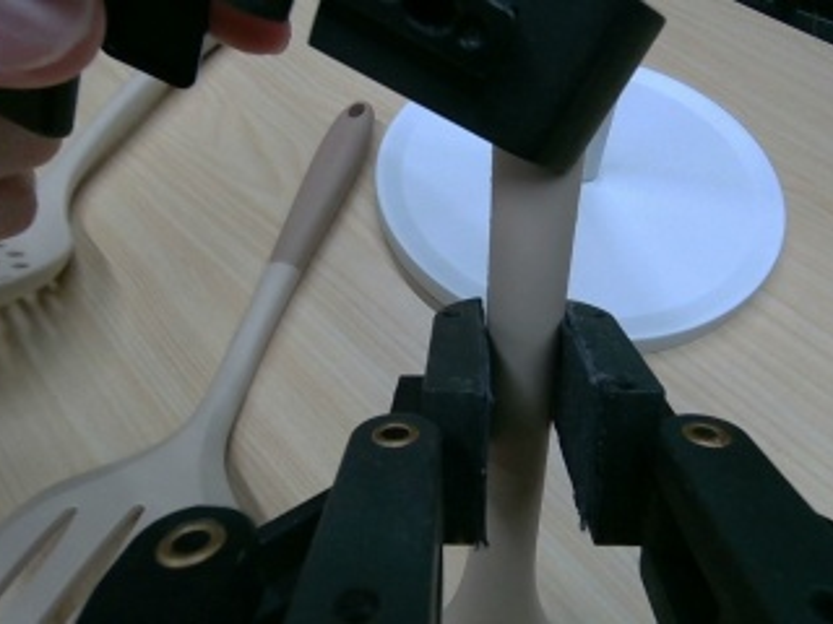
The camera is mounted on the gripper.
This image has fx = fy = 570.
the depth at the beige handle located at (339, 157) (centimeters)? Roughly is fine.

Approx. 29 cm

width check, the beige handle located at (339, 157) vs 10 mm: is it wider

Yes

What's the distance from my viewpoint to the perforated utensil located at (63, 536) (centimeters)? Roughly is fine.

Approx. 17 cm

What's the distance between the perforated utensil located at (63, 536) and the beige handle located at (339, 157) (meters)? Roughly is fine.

Approx. 0.20 m

